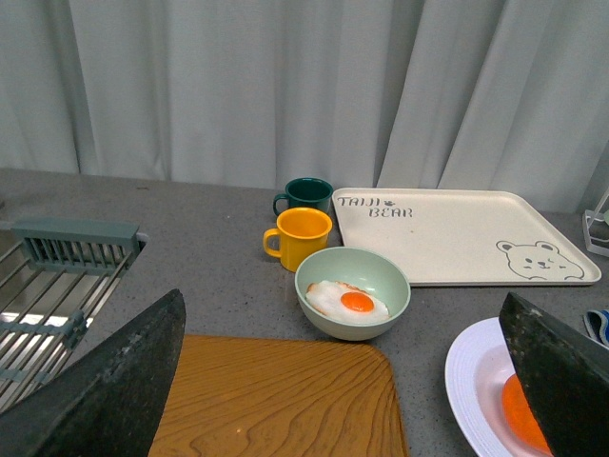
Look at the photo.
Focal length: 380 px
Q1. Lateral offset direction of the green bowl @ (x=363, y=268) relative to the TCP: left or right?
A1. Right, I think.

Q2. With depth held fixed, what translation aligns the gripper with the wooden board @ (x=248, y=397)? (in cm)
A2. Correction is 6.4 centimetres to the left and 25.5 centimetres down.

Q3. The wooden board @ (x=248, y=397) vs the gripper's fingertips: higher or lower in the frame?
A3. In the frame, the wooden board @ (x=248, y=397) appears lower than the gripper's fingertips.

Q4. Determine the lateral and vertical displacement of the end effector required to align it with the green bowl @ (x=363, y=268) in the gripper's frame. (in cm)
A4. The alignment correction needed for the green bowl @ (x=363, y=268) in the gripper frame is 6.9 centimetres to the right and 22.6 centimetres down.

